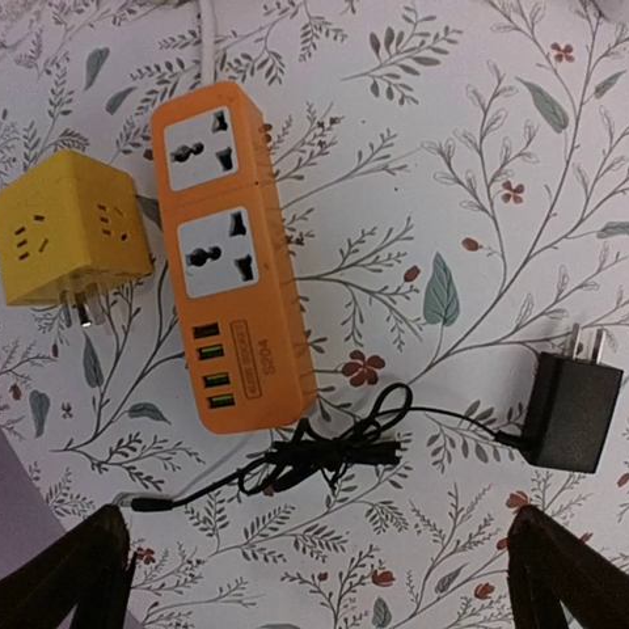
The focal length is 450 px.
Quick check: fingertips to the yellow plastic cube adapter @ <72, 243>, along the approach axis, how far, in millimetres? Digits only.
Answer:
105
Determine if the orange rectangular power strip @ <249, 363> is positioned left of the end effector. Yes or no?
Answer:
Yes.
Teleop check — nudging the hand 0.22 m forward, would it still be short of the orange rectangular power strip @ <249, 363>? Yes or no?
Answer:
No.
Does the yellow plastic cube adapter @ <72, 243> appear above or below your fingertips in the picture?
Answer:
Above.
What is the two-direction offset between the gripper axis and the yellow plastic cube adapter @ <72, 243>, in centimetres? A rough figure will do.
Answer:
11 to the left and 4 up
